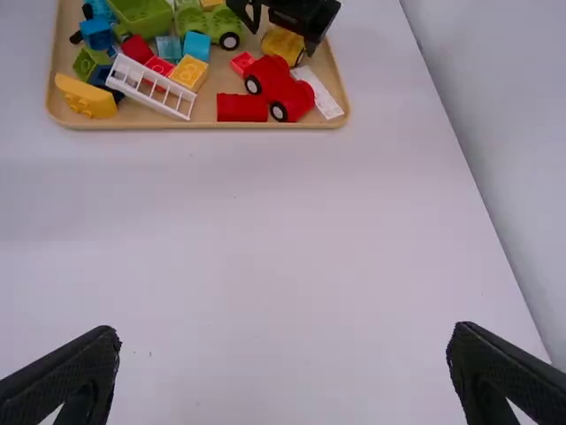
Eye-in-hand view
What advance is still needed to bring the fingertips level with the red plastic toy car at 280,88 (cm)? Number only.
40.5
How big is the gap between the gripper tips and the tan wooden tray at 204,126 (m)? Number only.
0.375
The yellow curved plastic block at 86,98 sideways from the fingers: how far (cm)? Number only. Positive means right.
-21.9
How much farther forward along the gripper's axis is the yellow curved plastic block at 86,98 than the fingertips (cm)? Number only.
32.3
